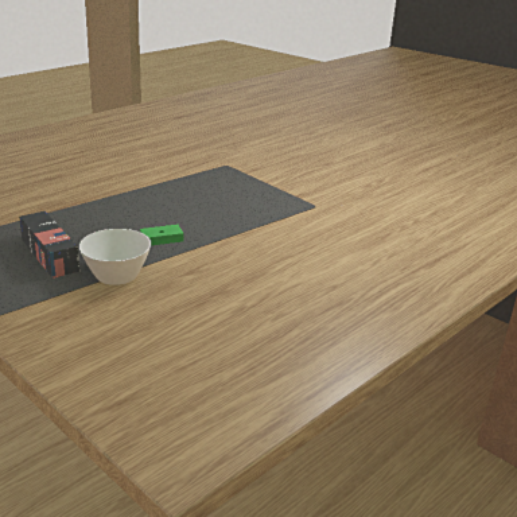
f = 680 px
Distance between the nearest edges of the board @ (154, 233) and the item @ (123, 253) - 0.053 m
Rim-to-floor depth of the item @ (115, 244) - 0.047 m
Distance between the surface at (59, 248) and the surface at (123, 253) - 0.097 m
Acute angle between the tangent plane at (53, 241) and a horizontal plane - 1 deg
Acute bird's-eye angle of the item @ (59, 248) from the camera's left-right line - 55 deg
